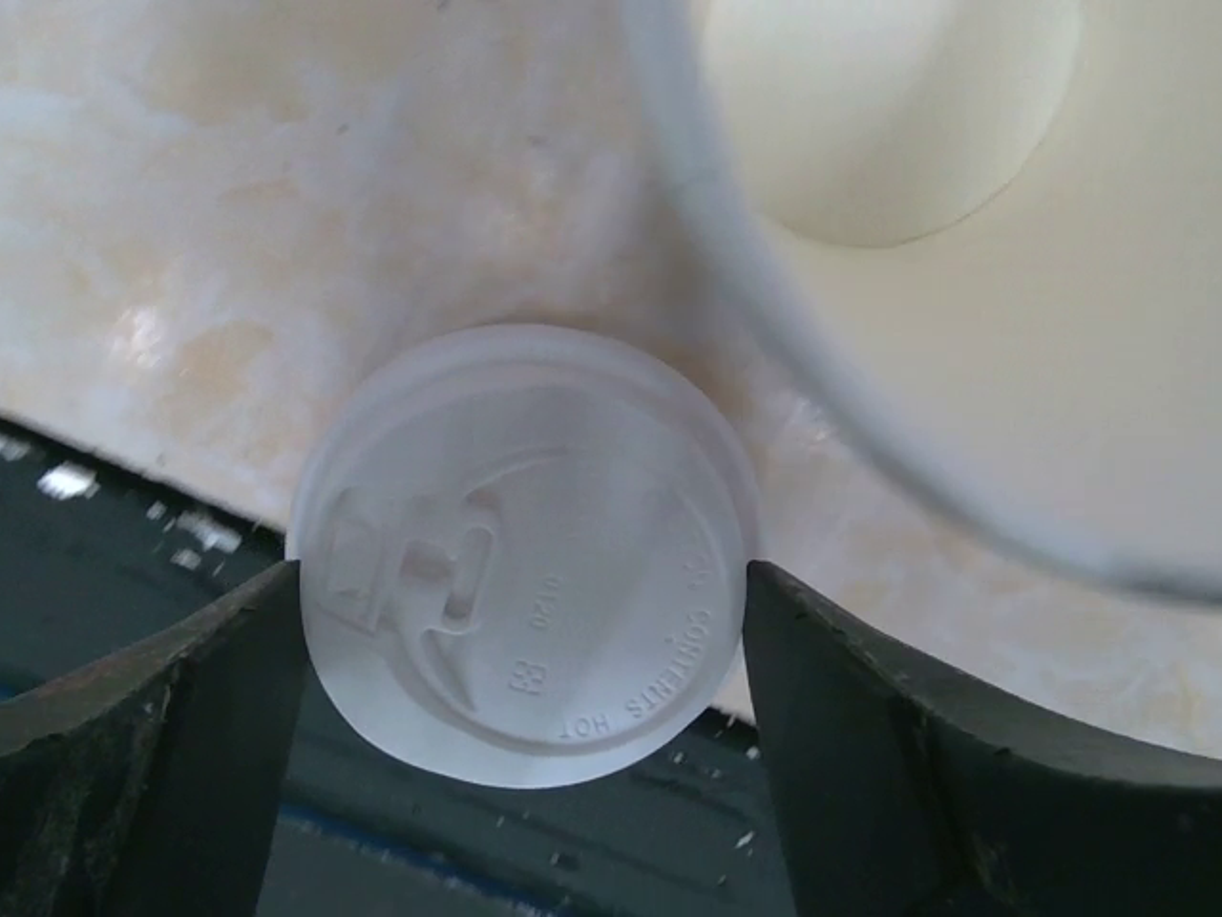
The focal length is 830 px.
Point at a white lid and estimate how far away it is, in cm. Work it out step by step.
Pixel: (524, 539)
Edges: (477, 781), (562, 328)
Apparent span = √((562 - 477)² + (781 - 328)²) = 461 px
Real span ≈ 8.3 cm
Distance from the camera = focal length × real span / apparent span = 830 × 8.3 / 461 = 14.9 cm
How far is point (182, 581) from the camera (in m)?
0.182
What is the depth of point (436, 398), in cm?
13.5
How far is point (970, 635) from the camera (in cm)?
17.3
